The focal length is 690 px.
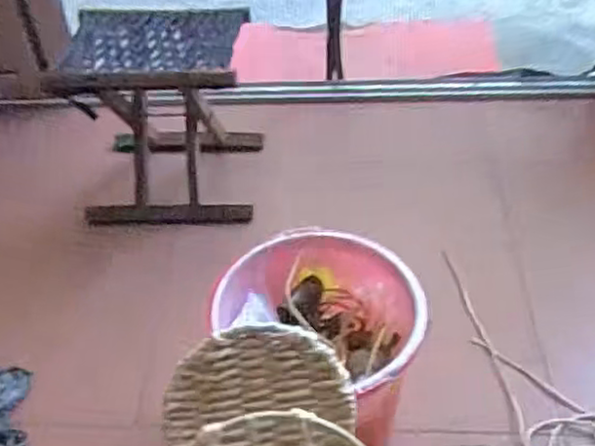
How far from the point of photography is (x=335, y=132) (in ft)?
4.732

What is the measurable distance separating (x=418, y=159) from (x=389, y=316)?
66.6 centimetres

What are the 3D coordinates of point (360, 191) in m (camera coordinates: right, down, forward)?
(0.131, -0.066, 1.449)

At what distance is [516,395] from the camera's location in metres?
0.972

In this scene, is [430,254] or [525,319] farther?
[430,254]

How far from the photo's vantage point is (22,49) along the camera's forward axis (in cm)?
145.3

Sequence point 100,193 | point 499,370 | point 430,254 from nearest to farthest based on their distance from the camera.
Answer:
point 499,370 → point 430,254 → point 100,193

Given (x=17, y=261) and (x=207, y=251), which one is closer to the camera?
(x=207, y=251)

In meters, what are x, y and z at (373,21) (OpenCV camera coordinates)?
(0.223, -0.595, 2.050)

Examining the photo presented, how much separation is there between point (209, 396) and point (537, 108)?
118.6cm

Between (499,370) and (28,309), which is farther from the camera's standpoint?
(28,309)

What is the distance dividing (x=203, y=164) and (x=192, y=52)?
0.723 feet

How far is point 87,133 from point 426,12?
1111mm

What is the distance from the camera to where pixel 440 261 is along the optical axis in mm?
1168

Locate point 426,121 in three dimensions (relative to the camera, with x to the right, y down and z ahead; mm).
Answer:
(271, -214, 1456)

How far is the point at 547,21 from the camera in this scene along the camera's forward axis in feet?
6.045

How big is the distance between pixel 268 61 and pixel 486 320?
1017 millimetres

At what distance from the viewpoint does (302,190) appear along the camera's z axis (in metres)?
1.416

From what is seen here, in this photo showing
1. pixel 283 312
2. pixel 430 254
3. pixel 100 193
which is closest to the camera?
pixel 283 312

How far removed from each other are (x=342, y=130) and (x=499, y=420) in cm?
69.5

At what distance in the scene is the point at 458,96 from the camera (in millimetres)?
1496

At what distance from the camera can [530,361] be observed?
1011 mm

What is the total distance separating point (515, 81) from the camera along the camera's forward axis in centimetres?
147.9
